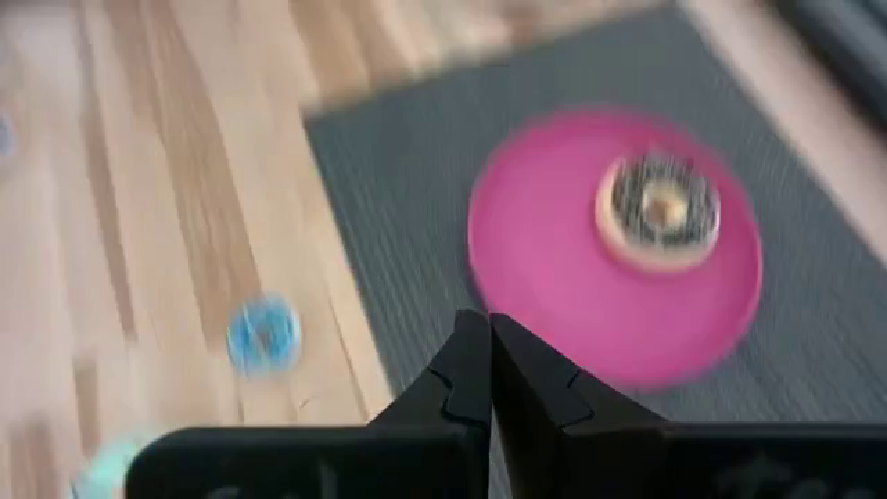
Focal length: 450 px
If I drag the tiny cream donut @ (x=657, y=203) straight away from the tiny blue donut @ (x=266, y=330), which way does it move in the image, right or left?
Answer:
right
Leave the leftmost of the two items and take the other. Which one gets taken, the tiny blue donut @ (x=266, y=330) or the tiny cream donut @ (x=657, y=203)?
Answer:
the tiny cream donut
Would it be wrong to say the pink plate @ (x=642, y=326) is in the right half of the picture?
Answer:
no
